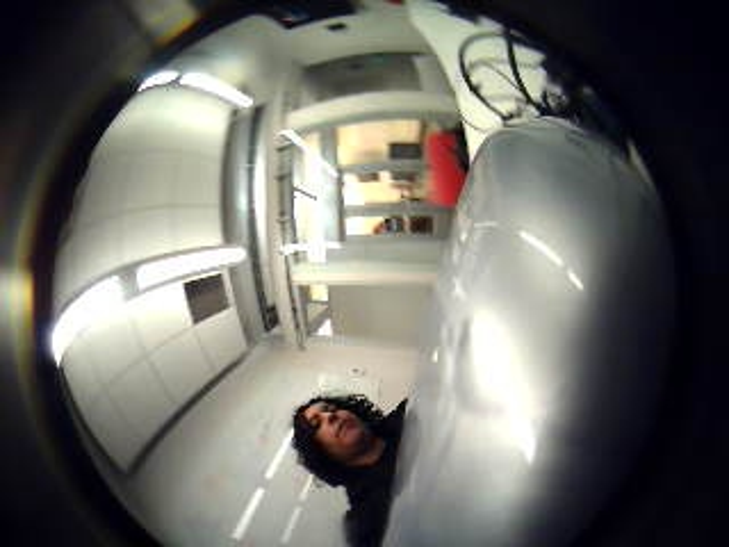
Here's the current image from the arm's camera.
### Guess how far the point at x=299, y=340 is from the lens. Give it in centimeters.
211 centimeters.

